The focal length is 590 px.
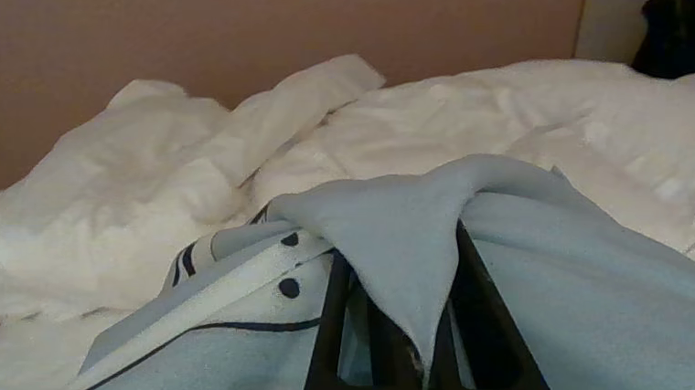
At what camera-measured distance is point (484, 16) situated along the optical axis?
7.097 ft

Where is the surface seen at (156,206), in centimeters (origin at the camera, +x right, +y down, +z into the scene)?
(-32.3, 2.1, 101.4)

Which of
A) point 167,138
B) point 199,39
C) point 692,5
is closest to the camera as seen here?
point 167,138

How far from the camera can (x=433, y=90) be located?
1389 millimetres

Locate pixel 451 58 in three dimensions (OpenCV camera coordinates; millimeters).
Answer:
(386, -501, 2218)

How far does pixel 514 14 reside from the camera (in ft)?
7.119

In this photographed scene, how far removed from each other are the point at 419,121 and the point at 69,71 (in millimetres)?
1398

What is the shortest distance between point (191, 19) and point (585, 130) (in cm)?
147.8

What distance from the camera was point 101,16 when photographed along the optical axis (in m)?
2.063

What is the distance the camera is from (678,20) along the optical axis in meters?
1.782

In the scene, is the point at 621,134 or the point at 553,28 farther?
the point at 553,28

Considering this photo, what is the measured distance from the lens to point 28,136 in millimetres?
2222

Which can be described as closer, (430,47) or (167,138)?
(167,138)

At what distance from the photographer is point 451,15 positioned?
7.055 ft

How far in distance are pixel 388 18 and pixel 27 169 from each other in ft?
4.797

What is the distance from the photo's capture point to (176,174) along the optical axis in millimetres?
1067

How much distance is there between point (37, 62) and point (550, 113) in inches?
69.81

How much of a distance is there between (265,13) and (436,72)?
0.654 meters

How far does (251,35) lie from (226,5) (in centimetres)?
12.4

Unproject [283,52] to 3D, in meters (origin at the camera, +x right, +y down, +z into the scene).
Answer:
(-0.225, -0.507, 2.160)

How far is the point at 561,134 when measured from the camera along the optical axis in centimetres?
109.3

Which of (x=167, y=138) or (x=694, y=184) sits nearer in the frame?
(x=694, y=184)

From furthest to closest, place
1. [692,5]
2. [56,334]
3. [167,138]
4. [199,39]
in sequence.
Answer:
1. [199,39]
2. [692,5]
3. [167,138]
4. [56,334]
